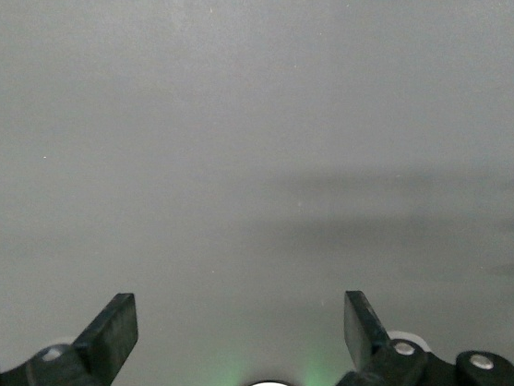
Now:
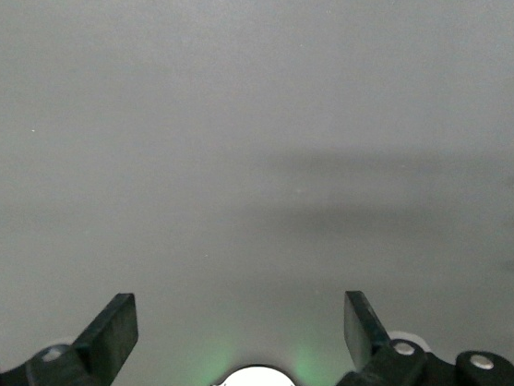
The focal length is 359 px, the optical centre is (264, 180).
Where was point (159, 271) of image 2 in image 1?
[167, 289]
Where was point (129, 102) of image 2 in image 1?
[135, 126]
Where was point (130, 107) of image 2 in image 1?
[136, 131]
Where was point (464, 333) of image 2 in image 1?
[472, 340]
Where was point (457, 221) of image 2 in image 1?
[455, 227]
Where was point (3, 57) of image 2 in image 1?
[17, 90]
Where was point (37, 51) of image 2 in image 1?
[48, 82]
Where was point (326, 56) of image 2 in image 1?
[319, 75]
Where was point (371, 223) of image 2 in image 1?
[372, 232]
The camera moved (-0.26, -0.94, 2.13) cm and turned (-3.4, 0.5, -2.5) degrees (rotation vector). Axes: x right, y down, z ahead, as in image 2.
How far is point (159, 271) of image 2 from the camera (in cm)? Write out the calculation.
In image 1: (167, 289)
Lens distortion: small
Corrected for the turn = (167, 289) rotated by (3.4, -0.5, 2.5) degrees = (161, 262)
Disparity in y = 262 - 271 = -9 px, too small to triangulate
Estimated depth ≈ 59.3 cm
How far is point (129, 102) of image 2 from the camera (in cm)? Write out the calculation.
In image 1: (135, 126)
Lens distortion: small
Corrected for the turn = (135, 126) rotated by (3.4, -0.5, 2.5) degrees = (133, 98)
Disparity in x = 133 - 129 = 4 px, too small to triangulate
Estimated depth ≈ 50.6 cm
